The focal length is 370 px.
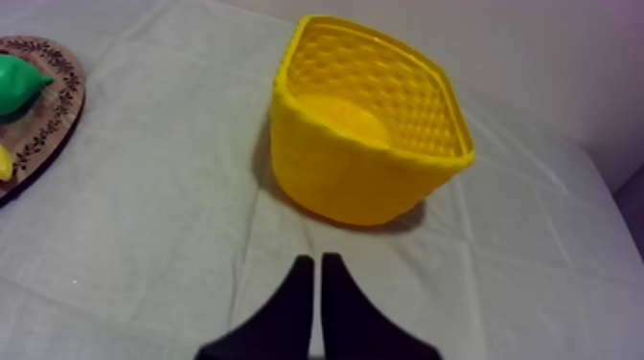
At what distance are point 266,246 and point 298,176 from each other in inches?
2.51

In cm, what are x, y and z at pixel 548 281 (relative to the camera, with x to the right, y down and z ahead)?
(26.5, 12.2, 39.0)

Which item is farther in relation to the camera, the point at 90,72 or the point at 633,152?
the point at 633,152

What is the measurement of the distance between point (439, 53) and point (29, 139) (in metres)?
0.634

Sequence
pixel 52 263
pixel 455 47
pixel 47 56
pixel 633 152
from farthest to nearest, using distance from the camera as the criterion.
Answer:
pixel 633 152, pixel 455 47, pixel 47 56, pixel 52 263

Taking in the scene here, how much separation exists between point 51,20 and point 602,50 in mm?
998

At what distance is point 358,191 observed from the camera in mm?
297

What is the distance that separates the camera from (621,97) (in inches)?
25.45

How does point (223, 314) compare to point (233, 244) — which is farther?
point (233, 244)

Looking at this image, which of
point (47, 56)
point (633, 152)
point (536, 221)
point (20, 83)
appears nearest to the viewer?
point (20, 83)

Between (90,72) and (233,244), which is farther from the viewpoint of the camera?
(90,72)

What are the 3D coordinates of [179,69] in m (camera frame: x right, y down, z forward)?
(-0.188, -0.138, 0.418)

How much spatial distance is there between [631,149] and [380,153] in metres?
0.881

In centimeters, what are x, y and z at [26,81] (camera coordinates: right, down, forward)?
(-30.9, -10.1, 27.3)

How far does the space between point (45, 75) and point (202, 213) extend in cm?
26.7

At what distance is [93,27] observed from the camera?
42.4 cm

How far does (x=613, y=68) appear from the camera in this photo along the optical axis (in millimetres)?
606

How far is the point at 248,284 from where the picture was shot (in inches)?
10.76

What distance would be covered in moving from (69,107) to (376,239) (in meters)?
0.338

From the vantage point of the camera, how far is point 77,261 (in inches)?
9.02

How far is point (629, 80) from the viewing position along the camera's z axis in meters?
0.619

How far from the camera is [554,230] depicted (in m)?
0.464

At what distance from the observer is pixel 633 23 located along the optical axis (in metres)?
0.534
